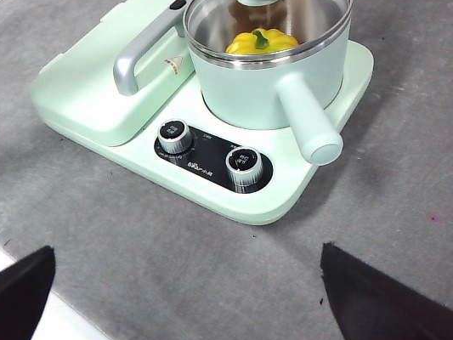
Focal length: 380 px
Q1. Is the pumpkin at pixel <262, 42> still farther away than 50 centimetres along the line the tool tip is pointing?
[a] No
[b] Yes
A1. [a]

Q2. I'm the arm. In my wrist camera, how far is the pumpkin at pixel <262, 42> above or below where I'm pointing?
[a] up 4.8 centimetres
[b] down 4.8 centimetres
A2. [a]

Q3. Which side would I find the pumpkin at pixel <262, 42> on relative to my fingers, left or right?
[a] left
[b] right
A3. [b]

